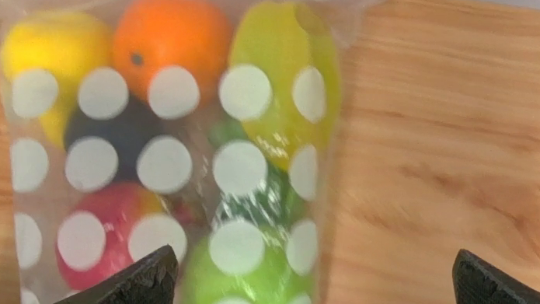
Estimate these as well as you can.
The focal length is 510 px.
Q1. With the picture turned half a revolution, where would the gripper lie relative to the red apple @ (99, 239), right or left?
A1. Left

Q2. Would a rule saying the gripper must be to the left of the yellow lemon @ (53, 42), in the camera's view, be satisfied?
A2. No

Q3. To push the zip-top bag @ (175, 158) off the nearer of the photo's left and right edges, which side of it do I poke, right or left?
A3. Right

